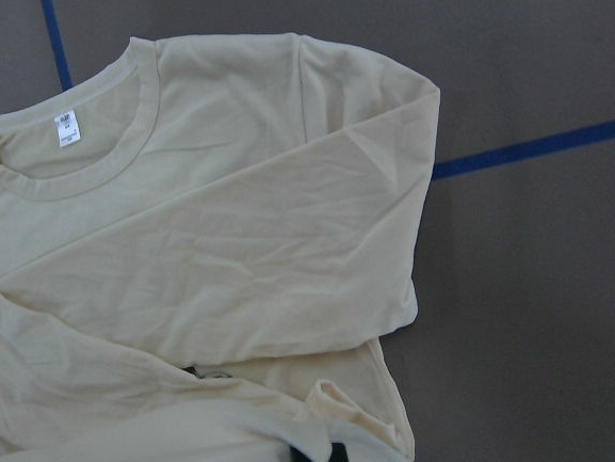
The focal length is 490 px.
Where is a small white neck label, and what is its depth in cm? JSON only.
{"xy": [66, 123], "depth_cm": 39.5}
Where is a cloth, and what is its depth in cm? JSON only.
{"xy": [223, 229], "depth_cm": 35.4}
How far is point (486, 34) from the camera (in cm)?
30.3
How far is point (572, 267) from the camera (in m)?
0.297
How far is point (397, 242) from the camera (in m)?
0.316
